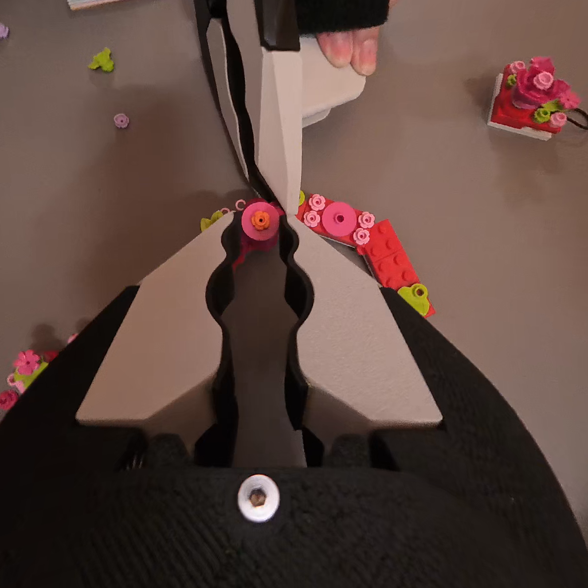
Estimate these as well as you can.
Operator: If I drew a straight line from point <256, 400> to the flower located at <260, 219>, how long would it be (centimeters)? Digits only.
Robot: 8.3
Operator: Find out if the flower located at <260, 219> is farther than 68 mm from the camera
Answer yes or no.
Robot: yes
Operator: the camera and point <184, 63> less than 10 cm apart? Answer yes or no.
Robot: no
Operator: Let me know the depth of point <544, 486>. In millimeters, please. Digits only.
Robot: 63
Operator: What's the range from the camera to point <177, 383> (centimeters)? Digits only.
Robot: 7.2
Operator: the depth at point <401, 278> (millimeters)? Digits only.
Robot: 172
